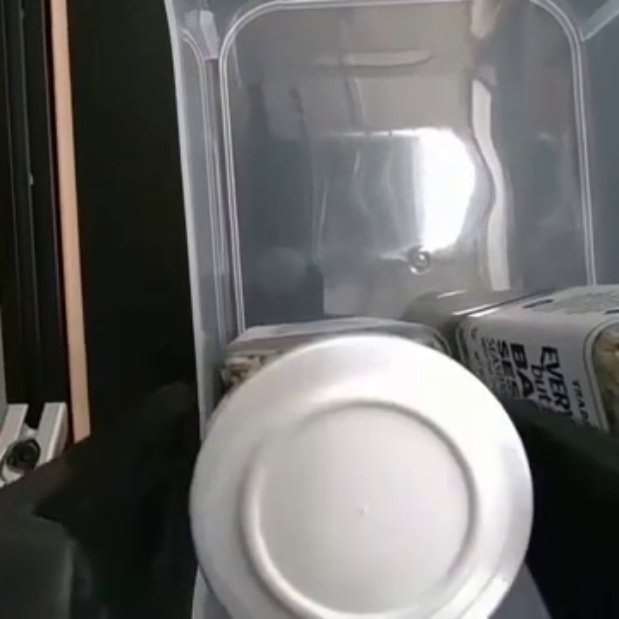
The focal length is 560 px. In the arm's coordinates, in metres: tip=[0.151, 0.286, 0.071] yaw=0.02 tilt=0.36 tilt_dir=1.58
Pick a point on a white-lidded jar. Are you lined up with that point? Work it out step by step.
White-lidded jar: pixel (360, 490)
Going straight down, the gripper lands at: (335, 408)
Offset right in the image ~ 0.000 m
Offset up in the image ~ -0.004 m
Image right, in the arm's axes = (cos(yaw), sin(yaw)) = (cos(0.02), sin(0.02)) = (1.000, 0.020)
Image up, in the arm's axes = (-sin(yaw), cos(yaw)) = (-0.020, 1.000)
Move = offset right * image right + offset up * image up = 0.000 * (1.000, 0.020) + (-0.004) * (-0.020, 1.000) = (0.000, -0.004) m
New position = tip + move = (0.151, 0.286) + (0.000, -0.004) = (0.151, 0.282) m
Distance to move = sqrt(0.000**2 + (-0.004)**2) = 0.004 m
Lined up (within 0.02 m)? 0.004 < 0.02, so yes
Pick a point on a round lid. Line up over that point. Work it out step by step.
Round lid: pixel (246, 429)
Going straight down, the gripper lands at: (335, 408)
Offset right in the image ~ -0.015 m
Offset up in the image ~ 0.003 m
Image right, in the arm's axes = (cos(yaw), sin(yaw)) = (cos(0.02), sin(0.02)) = (1.000, 0.020)
Image up, in the arm's axes = (-sin(yaw), cos(yaw)) = (-0.020, 1.000)
Move = offset right * image right + offset up * image up = -0.015 * (1.000, 0.020) + 0.003 * (-0.020, 1.000) = (-0.015, 0.003) m
New position = tip + move = (0.151, 0.286) + (-0.015, 0.003) = (0.136, 0.289) m
Distance to move = sqrt((-0.015)**2 + 0.003**2) = 0.015 m
Lined up to begin with (within 0.02 m)? 0.015 < 0.02, so yes
